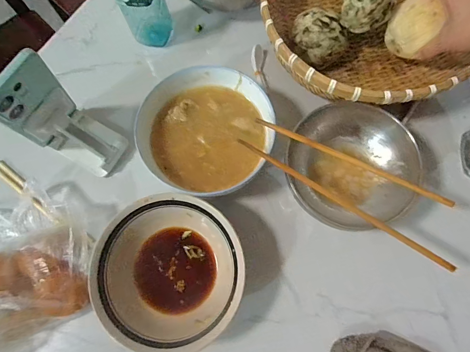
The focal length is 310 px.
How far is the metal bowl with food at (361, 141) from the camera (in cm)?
39.4
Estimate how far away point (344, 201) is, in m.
0.342
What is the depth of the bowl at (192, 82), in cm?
41.3
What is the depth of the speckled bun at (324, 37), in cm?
44.8
